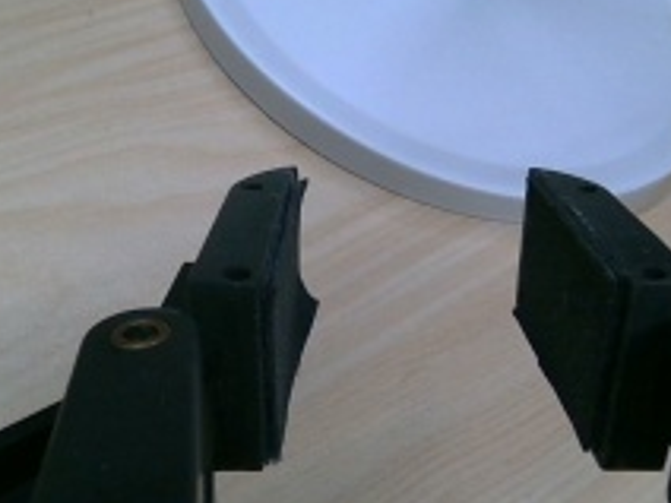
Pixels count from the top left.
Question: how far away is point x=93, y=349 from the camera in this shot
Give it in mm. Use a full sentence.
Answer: Measured from the camera, point x=93, y=349 is 72 mm away.

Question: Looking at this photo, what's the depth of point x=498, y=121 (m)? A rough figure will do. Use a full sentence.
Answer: The camera is separated from point x=498, y=121 by 0.21 m.

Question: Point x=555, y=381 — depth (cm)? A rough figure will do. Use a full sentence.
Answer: Looking through the camera, point x=555, y=381 is about 10 cm away.

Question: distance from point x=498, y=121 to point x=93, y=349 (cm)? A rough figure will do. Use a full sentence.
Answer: Point x=498, y=121 and point x=93, y=349 sit about 16 cm from each other.

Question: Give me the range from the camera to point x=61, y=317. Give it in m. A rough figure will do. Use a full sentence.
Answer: From the lens, point x=61, y=317 is about 0.16 m away.

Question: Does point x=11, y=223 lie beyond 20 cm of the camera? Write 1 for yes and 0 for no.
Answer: 0

